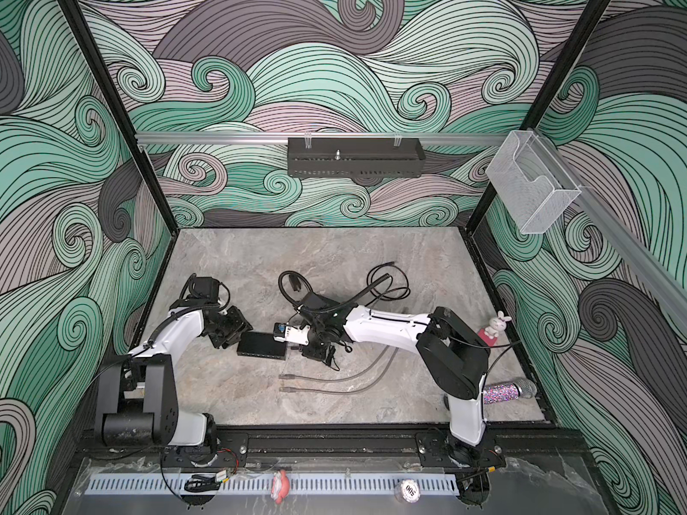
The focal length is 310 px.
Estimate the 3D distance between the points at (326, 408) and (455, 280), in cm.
62.5
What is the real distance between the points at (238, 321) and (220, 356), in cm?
17.4
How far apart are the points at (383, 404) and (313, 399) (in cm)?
18.6
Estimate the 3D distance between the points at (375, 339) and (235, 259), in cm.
67.9
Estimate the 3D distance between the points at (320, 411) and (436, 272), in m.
0.630
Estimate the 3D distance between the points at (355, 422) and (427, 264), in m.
0.613
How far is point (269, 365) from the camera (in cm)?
89.0
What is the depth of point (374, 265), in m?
1.133
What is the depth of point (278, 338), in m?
0.808
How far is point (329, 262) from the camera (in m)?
1.144
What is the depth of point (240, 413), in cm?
80.6
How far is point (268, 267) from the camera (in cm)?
113.0
